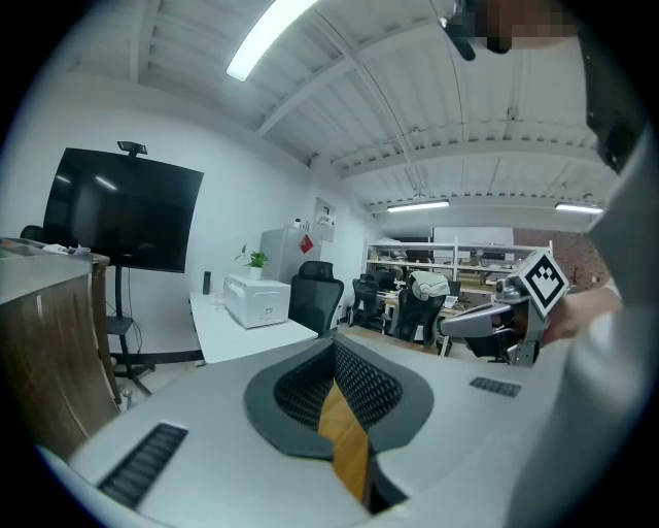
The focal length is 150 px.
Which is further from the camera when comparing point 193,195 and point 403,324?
point 403,324

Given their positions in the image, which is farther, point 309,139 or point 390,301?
point 390,301

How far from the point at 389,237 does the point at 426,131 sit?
3.409 meters

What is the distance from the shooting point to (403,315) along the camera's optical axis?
1481 mm

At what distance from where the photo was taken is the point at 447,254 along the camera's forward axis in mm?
3684

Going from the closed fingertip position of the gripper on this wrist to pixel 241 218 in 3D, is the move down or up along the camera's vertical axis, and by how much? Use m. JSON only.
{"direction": "up", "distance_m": 0.537}

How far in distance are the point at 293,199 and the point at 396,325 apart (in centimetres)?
206.5

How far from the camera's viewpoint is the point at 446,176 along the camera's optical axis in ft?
7.084

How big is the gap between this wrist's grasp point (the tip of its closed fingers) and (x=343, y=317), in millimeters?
3297

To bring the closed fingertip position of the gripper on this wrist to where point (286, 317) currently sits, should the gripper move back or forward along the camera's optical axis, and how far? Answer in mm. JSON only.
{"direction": "forward", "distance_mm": 861}

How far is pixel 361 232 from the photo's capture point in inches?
143.12

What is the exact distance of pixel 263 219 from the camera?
1758 millimetres

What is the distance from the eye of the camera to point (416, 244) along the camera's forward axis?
300.6 cm

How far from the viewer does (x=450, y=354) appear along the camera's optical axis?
1931 mm

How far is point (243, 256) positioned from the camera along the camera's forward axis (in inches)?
63.14

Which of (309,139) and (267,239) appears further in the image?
(309,139)

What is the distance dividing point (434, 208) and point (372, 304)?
2820 mm

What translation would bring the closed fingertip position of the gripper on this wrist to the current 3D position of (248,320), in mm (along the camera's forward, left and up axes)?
(652, 464, -268)

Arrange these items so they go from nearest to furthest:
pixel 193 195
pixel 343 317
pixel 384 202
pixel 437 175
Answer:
pixel 193 195
pixel 437 175
pixel 343 317
pixel 384 202

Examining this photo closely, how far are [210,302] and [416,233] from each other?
4.701 meters

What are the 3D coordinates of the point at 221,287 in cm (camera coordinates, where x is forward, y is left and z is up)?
(142.6, 115.9, -27.1)

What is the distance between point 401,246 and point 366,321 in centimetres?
189.9

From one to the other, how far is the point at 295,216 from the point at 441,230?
3.822m

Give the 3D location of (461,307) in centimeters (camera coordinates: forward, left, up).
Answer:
(233.7, -241.7, -86.4)

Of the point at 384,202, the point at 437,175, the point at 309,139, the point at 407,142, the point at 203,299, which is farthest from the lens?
the point at 384,202

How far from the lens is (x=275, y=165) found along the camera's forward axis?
180.1cm

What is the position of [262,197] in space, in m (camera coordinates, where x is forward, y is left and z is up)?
(1.717, 0.849, 0.778)
